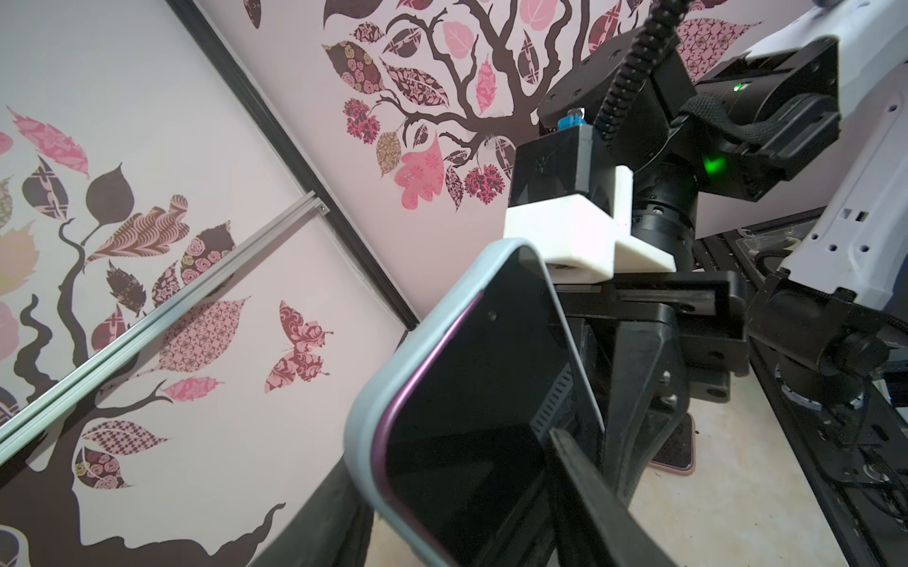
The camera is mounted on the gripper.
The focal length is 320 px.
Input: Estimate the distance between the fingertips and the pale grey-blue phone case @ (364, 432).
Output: About 4.5 cm
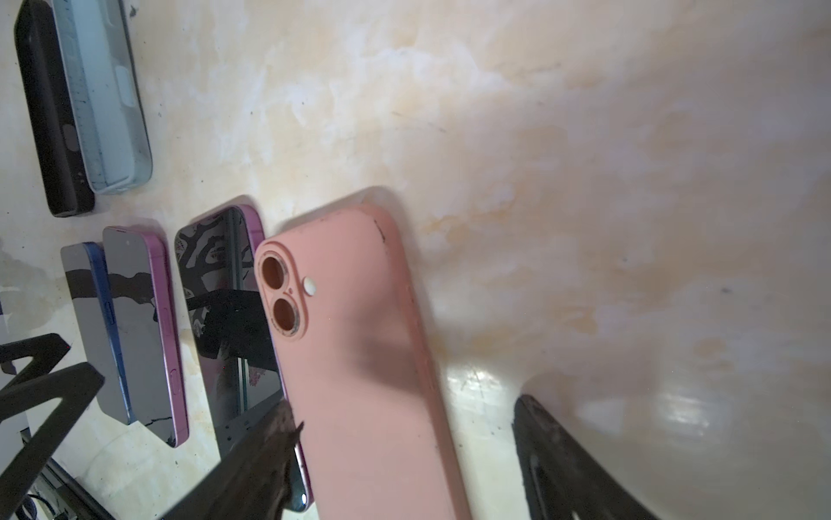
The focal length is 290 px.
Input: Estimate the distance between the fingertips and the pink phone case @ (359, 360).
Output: About 2.8 cm
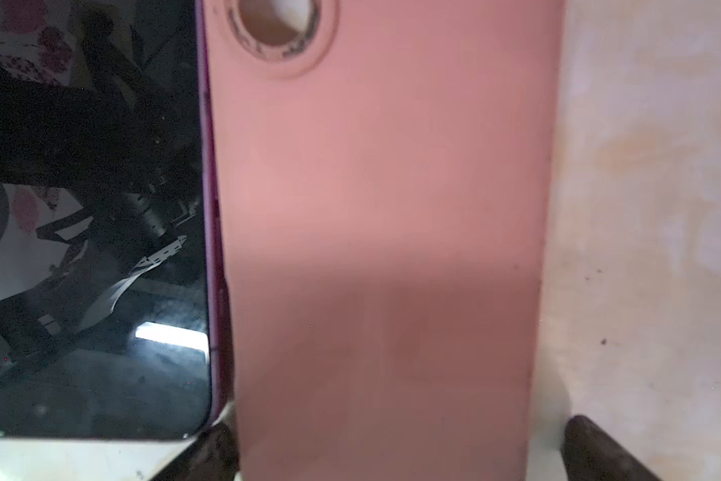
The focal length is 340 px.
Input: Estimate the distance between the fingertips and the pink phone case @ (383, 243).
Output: About 5.3 cm
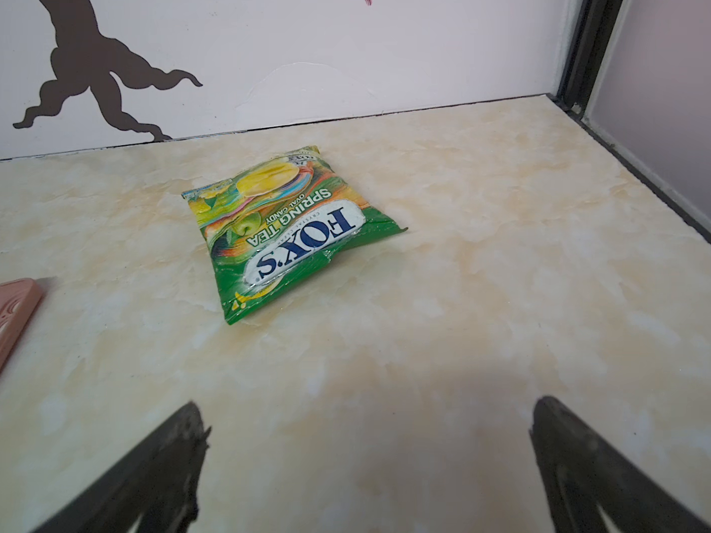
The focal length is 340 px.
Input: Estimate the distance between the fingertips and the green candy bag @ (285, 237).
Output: About 16.9 cm
